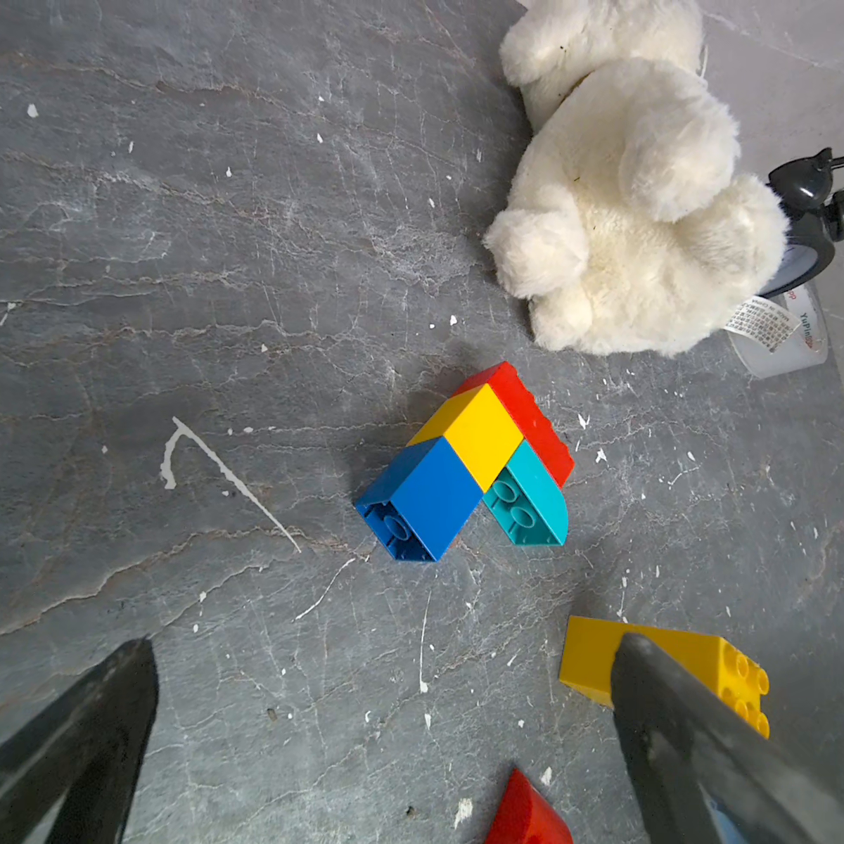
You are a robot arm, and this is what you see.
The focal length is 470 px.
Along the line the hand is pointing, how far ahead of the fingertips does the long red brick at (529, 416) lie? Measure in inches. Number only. 5.7
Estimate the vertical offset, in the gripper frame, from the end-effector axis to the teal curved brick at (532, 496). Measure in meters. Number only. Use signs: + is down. +0.050
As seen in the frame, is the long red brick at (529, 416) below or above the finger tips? Above
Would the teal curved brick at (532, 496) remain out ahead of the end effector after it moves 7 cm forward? Yes
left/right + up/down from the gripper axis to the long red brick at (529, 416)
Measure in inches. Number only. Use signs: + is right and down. (+2.9, +0.9)
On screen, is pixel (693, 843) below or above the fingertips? Below
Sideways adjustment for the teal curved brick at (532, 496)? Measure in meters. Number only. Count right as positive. +0.070
